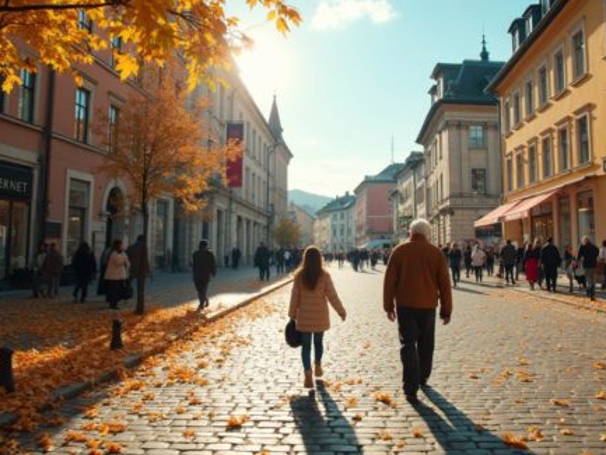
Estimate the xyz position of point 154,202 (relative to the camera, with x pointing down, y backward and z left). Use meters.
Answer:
(-1.32, -30.37, 7.62)

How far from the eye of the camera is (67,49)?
8.14m

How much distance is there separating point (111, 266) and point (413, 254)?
10186 millimetres

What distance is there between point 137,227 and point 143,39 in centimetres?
2555

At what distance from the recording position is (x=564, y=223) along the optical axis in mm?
26765

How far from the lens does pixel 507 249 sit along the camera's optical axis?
76.7 ft

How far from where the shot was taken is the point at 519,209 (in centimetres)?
2874

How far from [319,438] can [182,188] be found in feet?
39.7

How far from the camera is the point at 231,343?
31.8 feet

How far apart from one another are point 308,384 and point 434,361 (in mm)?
2171

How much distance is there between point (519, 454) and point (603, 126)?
20959mm

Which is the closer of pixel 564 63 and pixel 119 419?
pixel 119 419

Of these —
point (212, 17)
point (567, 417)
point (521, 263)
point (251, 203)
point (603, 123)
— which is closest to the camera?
point (567, 417)

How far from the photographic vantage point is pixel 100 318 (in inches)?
497

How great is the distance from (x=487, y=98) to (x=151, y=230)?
30.8m

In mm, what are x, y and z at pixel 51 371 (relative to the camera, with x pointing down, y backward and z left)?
(1692, -7056, 2950)

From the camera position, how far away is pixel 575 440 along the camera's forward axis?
14.7 feet

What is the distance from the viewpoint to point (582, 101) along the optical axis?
76.8 feet

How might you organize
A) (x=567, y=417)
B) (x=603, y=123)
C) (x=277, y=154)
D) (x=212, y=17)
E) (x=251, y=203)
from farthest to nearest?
1. (x=277, y=154)
2. (x=251, y=203)
3. (x=603, y=123)
4. (x=212, y=17)
5. (x=567, y=417)

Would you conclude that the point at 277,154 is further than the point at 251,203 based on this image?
Yes

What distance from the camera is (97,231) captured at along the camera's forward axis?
2527cm

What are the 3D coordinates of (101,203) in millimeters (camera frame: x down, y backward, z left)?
(-1045, -25549, 8664)

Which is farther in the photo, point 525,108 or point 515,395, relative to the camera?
point 525,108
